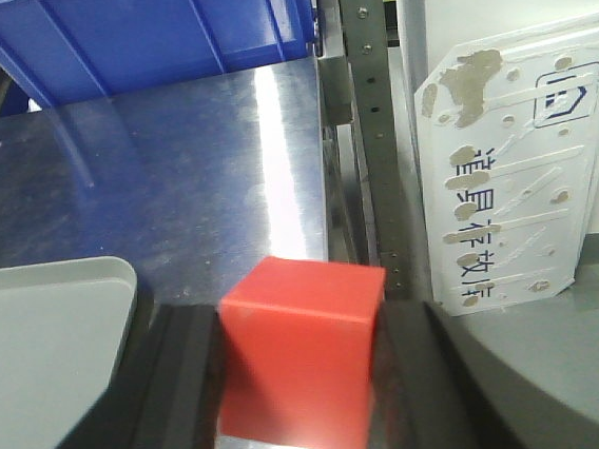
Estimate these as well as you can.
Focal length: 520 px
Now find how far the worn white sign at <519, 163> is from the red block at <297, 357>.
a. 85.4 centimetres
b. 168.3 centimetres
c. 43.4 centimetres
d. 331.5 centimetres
a
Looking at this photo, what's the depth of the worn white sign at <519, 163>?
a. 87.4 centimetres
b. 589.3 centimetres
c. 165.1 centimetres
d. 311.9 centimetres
a
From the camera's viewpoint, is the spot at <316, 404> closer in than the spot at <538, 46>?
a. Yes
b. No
a
